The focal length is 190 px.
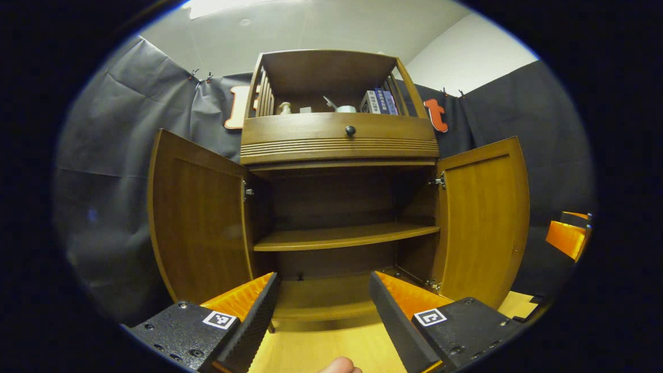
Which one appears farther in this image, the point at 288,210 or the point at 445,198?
the point at 288,210

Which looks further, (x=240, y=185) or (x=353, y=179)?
(x=353, y=179)

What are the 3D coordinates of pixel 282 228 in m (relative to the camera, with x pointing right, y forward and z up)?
(-0.199, 0.710, -0.195)

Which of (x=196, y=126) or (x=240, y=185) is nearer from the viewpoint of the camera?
(x=240, y=185)

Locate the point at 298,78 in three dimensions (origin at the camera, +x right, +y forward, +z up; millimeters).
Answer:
(-141, 678, 550)

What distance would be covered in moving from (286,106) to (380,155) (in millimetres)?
461

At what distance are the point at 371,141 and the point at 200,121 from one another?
78.5cm

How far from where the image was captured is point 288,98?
0.74m

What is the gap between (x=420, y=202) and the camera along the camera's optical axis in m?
0.54

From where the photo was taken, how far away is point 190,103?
2.022ft

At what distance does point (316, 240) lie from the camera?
0.43m

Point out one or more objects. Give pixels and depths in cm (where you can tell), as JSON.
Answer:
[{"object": "brown wooden double-door shoe cabinet", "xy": [339, 155], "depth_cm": 39.5}, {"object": "pale wooden floor", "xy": [328, 349]}]

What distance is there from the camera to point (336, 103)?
2.518 ft

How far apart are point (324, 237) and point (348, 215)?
0.27 meters

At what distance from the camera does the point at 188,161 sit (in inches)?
7.71

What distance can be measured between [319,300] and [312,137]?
572mm

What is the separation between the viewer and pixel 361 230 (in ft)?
1.80

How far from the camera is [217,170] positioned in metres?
0.28
